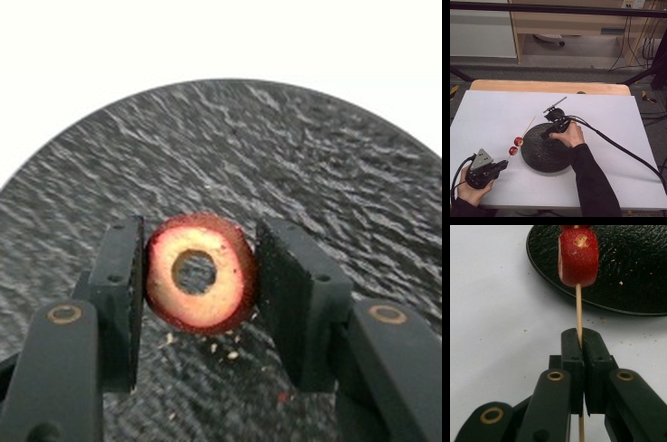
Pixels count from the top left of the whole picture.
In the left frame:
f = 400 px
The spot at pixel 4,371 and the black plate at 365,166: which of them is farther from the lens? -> black plate at 365,166
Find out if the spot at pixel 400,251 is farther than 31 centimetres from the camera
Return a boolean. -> False
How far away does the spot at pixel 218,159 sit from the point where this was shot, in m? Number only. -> 0.157
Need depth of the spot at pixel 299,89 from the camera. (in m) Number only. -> 0.151
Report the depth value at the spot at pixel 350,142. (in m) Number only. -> 0.148
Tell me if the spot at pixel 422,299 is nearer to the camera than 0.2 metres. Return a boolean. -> True
